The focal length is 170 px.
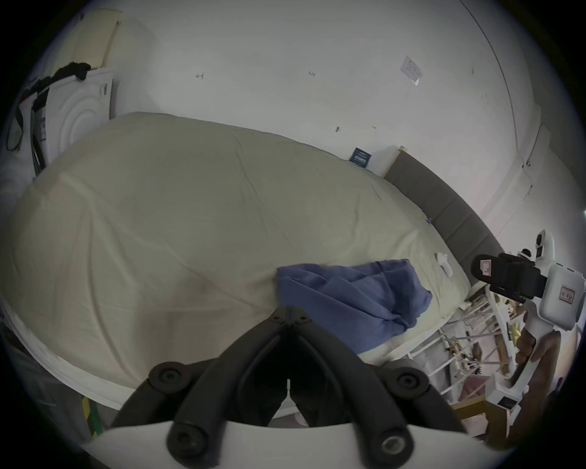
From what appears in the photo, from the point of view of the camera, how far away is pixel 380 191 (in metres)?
0.897

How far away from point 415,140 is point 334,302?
1.732 m

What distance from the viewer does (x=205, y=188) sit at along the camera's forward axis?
1.147 feet

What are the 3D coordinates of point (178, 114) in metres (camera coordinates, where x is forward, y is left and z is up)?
(0.737, 0.712, 0.748)

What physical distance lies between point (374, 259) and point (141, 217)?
0.529 metres

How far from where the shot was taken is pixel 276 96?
829 millimetres

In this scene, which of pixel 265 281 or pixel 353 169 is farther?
pixel 353 169

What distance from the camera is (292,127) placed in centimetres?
100.0

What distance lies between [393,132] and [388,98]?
300 mm

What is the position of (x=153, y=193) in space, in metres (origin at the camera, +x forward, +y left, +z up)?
(0.275, 0.289, 0.086)

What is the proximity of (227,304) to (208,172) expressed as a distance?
0.342 metres

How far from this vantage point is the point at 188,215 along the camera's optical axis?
28.0 cm

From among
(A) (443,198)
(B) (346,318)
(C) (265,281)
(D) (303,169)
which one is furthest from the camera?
(A) (443,198)

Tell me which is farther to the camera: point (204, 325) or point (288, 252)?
point (288, 252)

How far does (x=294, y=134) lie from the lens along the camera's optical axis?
1038 millimetres

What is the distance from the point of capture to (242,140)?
65.8cm

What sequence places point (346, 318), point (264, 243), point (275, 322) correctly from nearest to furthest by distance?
point (275, 322), point (346, 318), point (264, 243)

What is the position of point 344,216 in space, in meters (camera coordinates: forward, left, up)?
(0.501, -0.151, 0.055)

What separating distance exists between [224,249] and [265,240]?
0.079 metres

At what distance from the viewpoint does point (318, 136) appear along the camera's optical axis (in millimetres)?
1078

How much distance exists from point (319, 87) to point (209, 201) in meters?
1.052

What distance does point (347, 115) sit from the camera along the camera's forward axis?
0.990 m

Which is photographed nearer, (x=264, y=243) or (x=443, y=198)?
(x=264, y=243)
